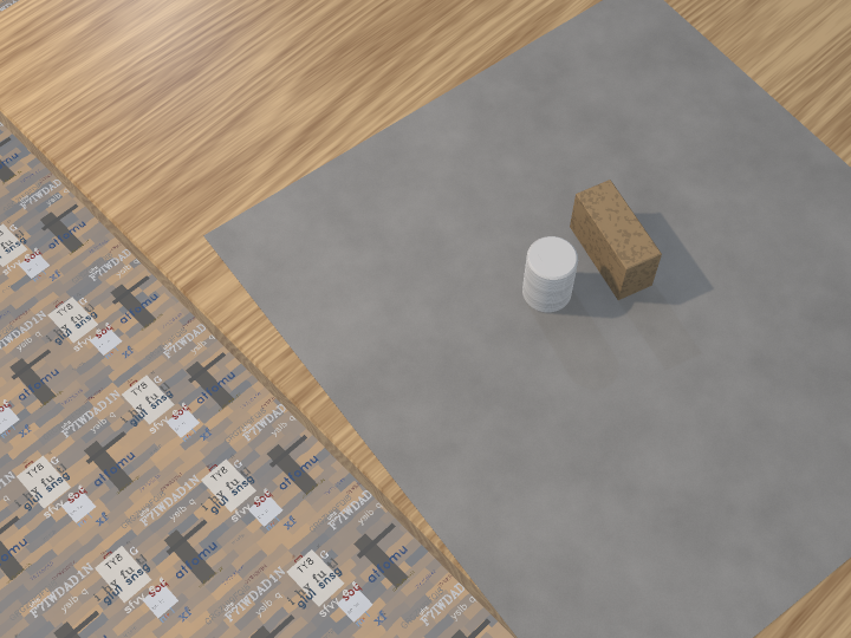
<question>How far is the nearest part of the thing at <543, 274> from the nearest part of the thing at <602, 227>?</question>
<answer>Approximately 24 millimetres.</answer>
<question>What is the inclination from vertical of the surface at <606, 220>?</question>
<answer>Approximately 90°.</answer>
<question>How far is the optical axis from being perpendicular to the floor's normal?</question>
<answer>Approximately 61°.</answer>
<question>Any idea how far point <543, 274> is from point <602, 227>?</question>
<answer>Approximately 59 millimetres.</answer>
